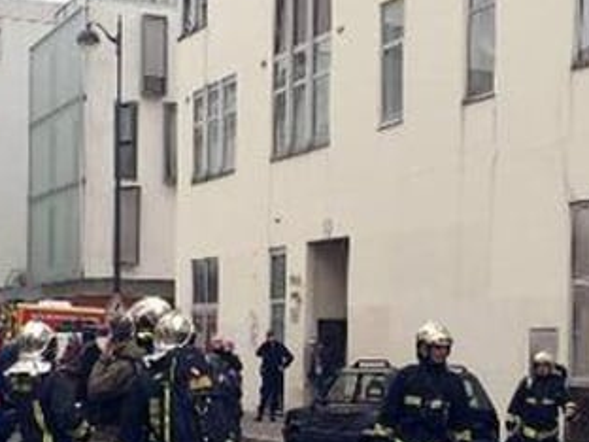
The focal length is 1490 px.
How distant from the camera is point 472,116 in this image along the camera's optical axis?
78.9ft

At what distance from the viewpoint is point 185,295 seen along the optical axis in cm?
3705

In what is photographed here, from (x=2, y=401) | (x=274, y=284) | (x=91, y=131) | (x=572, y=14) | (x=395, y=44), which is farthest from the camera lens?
(x=91, y=131)

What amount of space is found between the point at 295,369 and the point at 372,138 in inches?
218

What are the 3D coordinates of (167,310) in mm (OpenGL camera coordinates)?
(-753, -530, -8791)

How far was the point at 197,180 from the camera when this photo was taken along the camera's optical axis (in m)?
36.8

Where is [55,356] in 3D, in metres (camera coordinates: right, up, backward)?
(-1.44, -0.82, -9.00)

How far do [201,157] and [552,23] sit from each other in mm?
16141

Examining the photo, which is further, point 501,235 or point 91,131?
point 91,131

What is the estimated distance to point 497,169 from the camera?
23228 millimetres

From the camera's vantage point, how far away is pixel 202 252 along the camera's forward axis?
36.2m

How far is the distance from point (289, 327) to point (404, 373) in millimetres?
20422

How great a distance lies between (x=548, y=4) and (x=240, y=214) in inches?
517

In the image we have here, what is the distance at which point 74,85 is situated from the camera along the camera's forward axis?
53.3 metres

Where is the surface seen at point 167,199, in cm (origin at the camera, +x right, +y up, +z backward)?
(-428, 72, -5017)

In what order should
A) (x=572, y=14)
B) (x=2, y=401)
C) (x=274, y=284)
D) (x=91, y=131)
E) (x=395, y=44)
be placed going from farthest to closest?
1. (x=91, y=131)
2. (x=274, y=284)
3. (x=395, y=44)
4. (x=572, y=14)
5. (x=2, y=401)

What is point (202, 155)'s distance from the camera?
121 feet

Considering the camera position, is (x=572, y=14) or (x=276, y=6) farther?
(x=276, y=6)

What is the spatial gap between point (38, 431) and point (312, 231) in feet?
70.8

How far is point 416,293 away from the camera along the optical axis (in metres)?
25.6

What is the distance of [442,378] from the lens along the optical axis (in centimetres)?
1051

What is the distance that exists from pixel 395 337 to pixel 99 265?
26565 millimetres

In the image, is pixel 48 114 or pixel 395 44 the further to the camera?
pixel 48 114
